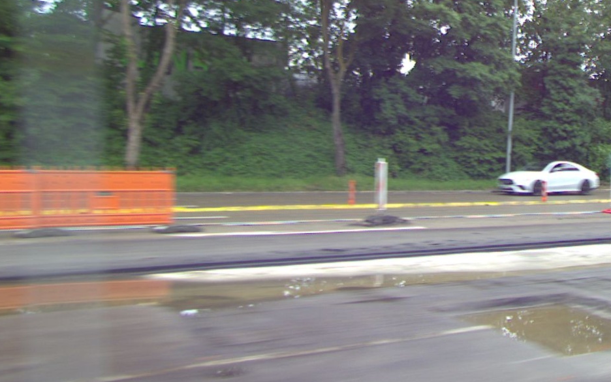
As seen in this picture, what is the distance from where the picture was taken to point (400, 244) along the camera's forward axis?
10.2 meters

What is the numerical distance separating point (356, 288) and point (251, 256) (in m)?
20.6

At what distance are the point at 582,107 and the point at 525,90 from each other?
15.2 feet

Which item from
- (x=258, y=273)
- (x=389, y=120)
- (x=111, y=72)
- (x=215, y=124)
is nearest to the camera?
(x=258, y=273)

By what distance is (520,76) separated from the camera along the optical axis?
34.4 m

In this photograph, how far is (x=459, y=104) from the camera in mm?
32399

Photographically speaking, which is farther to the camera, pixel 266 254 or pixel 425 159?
pixel 425 159

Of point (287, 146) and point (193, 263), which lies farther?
point (287, 146)

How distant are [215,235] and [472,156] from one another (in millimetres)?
20618

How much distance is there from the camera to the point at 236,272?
851 centimetres

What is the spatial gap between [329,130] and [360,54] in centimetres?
359

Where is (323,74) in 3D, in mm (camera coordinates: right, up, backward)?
(894, 5312, -30569)

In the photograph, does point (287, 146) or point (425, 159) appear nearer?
point (287, 146)

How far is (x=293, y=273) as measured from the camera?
8532 millimetres

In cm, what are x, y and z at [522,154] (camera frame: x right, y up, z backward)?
(1035, 167, -2959)

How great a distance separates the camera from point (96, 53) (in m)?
26.6

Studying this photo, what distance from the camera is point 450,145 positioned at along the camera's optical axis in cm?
2948

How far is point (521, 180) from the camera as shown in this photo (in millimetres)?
25117

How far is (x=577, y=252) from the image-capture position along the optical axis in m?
10.3

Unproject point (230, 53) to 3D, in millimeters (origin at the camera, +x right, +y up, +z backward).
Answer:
(-2682, 4831, -24131)

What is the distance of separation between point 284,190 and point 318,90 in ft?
26.2

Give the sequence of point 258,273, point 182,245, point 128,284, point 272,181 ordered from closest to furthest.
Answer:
point 258,273
point 182,245
point 128,284
point 272,181

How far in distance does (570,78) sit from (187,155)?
59.5ft
